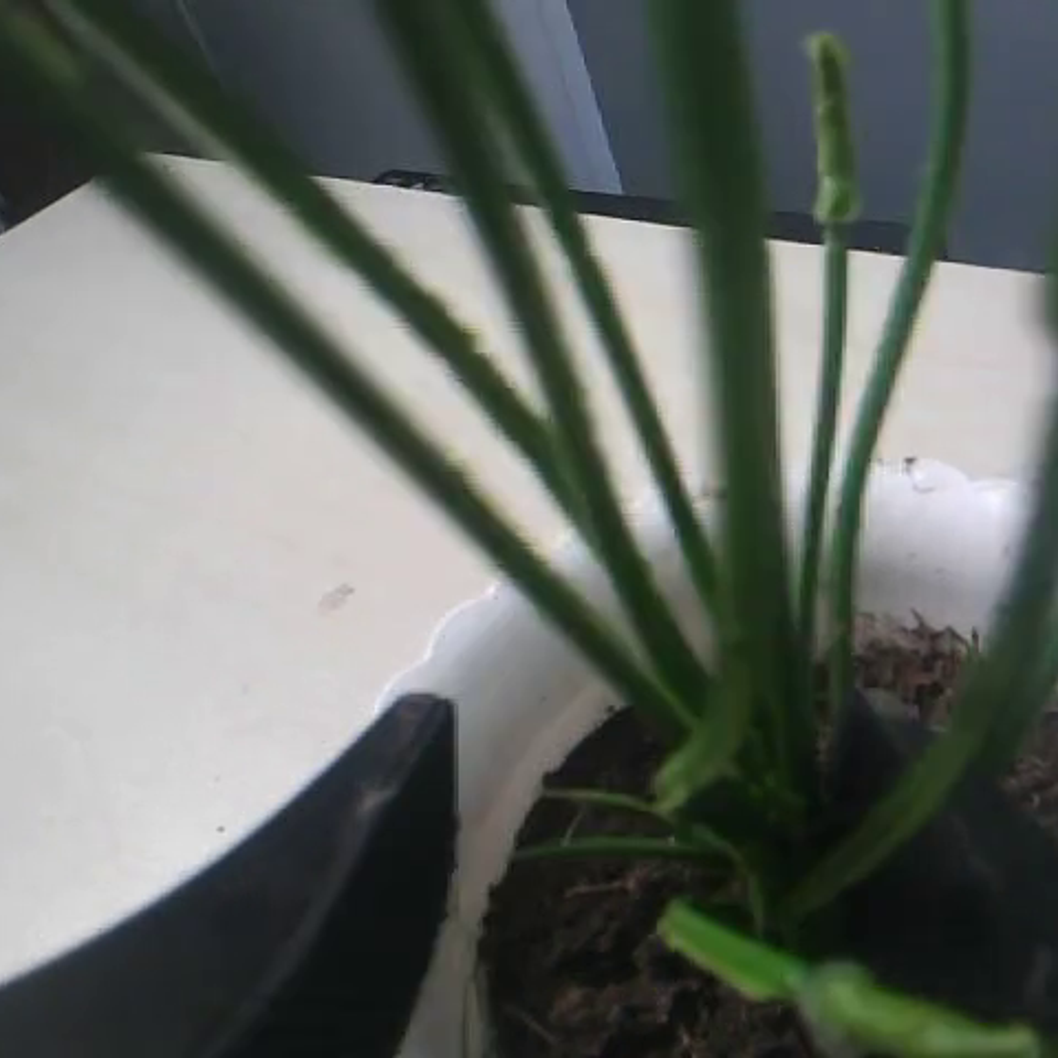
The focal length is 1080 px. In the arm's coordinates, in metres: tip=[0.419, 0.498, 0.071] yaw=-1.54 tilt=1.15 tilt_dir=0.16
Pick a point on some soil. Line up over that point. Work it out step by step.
Soil: pixel (933, 664)
Going straight down, the gripper lands at: (774, 1025)
Offset right in the image ≈ 0.034 m
Offset up in the image ≈ 0.033 m
Image right, in the arm's axes = (cos(yaw), sin(yaw)) = (cos(-1.54), sin(-1.54)) = (0.031, -1.000)
Image up, in the arm's axes = (-sin(yaw), cos(yaw)) = (1.000, 0.031)
Move = offset right × image right + offset up × image up = 0.034 × (0.031, -1.000) + 0.033 × (1.000, 0.031) = (0.034, -0.033) m
New position = tip + move = (0.419, 0.498) + (0.034, -0.033) = (0.453, 0.465) m
Distance to move = √(0.034² + (-0.033)²) = 0.047 m
Lined up before moving (within 0.02 m)? 0.047 ≥ 0.02, so no
